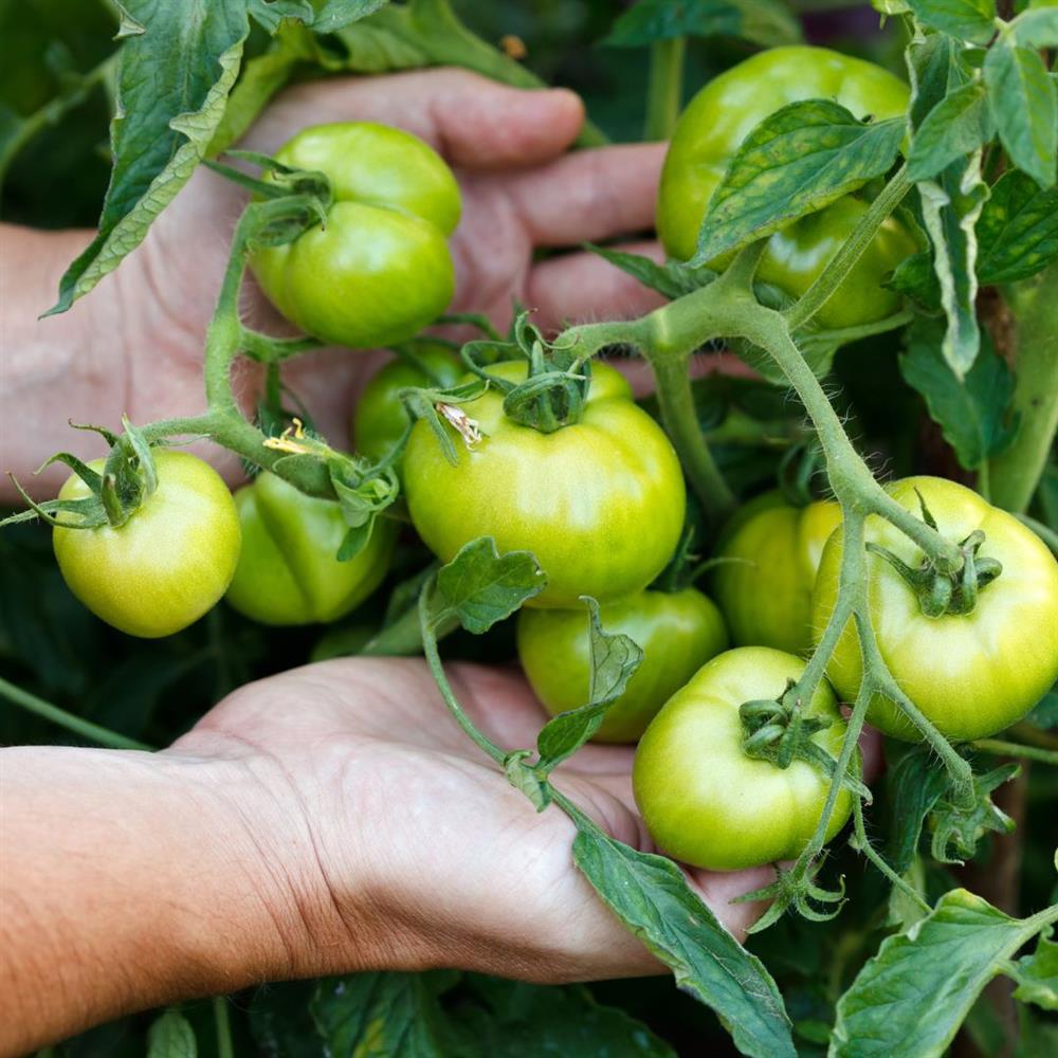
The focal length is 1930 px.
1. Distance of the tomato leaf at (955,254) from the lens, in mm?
452 mm.
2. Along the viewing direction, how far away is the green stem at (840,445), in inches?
19.3 in.
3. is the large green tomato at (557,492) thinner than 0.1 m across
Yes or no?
Yes.
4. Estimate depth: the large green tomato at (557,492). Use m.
0.510 m.
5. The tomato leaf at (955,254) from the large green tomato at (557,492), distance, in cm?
12.2 cm.
